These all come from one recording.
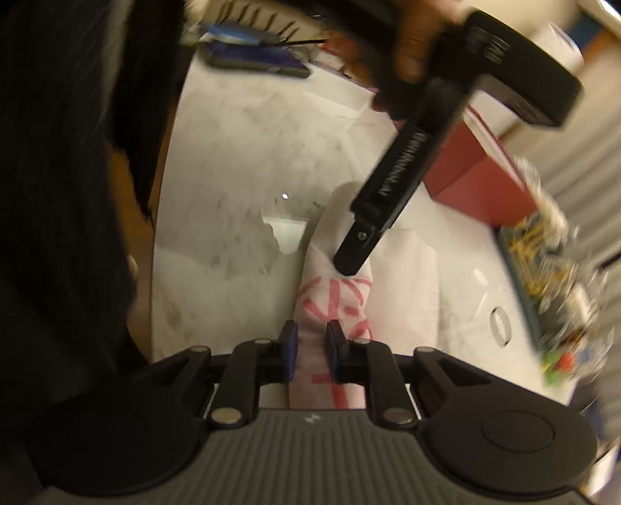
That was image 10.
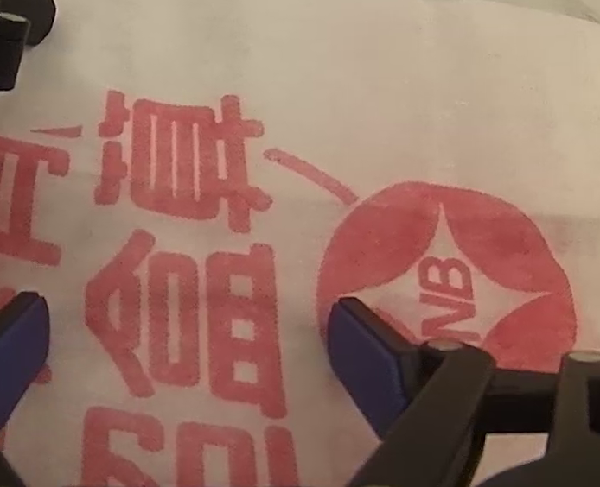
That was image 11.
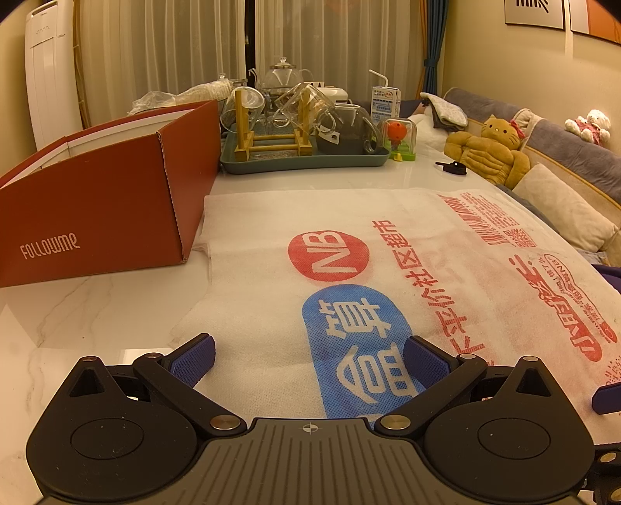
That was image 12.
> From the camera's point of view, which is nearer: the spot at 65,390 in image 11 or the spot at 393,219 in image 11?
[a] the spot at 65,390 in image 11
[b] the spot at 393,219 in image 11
[a] the spot at 65,390 in image 11
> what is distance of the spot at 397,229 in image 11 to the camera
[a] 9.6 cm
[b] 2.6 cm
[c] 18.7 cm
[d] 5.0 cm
[c] 18.7 cm
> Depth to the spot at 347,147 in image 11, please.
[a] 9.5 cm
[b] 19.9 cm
[b] 19.9 cm
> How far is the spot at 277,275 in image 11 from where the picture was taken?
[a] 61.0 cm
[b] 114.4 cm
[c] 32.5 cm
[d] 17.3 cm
[d] 17.3 cm
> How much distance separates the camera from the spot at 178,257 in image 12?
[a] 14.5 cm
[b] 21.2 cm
[b] 21.2 cm
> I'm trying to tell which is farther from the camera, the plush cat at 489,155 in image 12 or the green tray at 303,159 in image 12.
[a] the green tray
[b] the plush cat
[b] the plush cat
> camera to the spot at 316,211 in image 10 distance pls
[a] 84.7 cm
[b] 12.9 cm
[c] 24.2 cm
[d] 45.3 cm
[c] 24.2 cm
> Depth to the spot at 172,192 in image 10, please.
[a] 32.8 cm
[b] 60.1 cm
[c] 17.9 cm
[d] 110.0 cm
[c] 17.9 cm
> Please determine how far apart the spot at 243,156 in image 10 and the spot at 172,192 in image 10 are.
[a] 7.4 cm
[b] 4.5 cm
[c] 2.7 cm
[a] 7.4 cm
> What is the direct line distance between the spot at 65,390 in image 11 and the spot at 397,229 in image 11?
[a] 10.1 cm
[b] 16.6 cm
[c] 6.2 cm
[a] 10.1 cm
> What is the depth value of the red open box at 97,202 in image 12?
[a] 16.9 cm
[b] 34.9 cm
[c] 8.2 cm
[a] 16.9 cm
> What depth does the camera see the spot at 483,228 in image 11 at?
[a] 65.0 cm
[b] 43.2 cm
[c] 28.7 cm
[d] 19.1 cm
[d] 19.1 cm
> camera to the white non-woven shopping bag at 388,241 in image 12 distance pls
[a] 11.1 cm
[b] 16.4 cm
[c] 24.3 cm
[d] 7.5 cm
[c] 24.3 cm
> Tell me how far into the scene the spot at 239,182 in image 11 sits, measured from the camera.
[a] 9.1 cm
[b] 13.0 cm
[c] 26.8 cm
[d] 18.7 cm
[d] 18.7 cm
